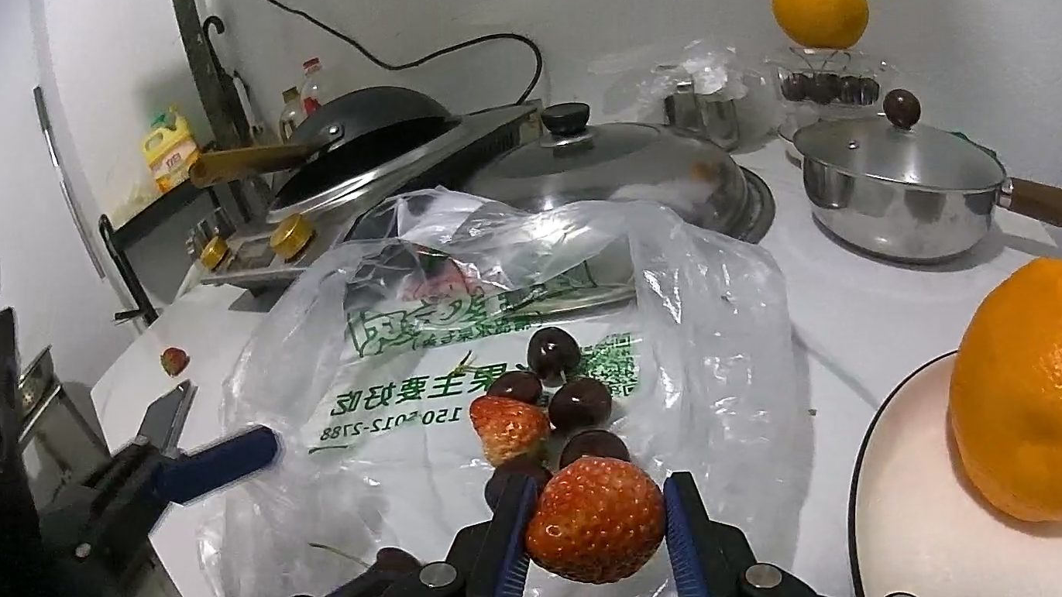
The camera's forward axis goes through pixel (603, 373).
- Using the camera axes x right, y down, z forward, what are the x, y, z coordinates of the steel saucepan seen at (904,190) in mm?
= (186, -104, 233)
